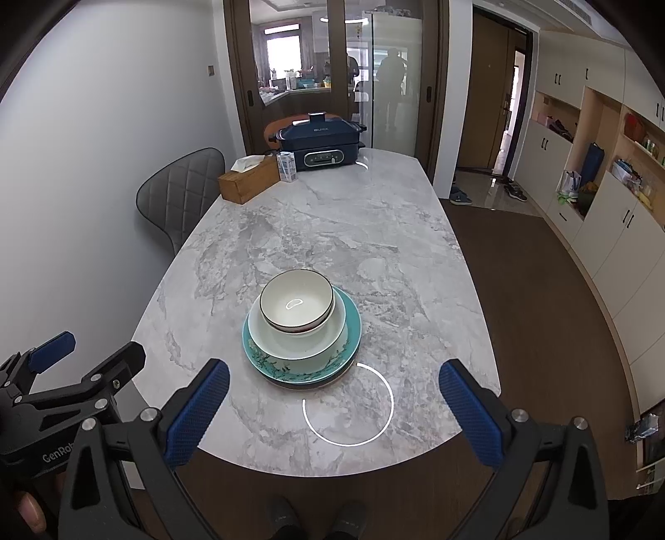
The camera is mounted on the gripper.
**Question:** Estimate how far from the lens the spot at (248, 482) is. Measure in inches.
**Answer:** About 34.0 inches.

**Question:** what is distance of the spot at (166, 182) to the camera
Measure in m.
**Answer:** I'd say 0.844 metres.

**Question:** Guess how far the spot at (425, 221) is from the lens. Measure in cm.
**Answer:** 67.5 centimetres.

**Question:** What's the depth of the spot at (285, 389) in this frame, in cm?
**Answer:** Approximately 39.5 centimetres.

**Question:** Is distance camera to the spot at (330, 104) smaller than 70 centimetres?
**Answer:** no

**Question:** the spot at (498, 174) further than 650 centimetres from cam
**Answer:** no

